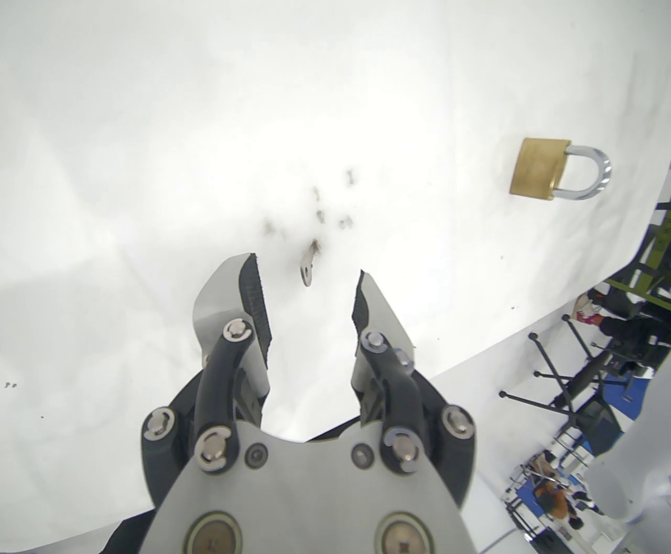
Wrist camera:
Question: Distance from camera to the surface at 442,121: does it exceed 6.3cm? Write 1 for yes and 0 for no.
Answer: 1

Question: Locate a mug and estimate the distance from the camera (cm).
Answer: I can't answer that: there isn't a mug in the photo.

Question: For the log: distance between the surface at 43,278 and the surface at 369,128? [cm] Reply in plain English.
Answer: A straight line from the surface at 43,278 to the surface at 369,128 would be 18.4cm long.

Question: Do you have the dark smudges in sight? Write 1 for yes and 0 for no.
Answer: 1

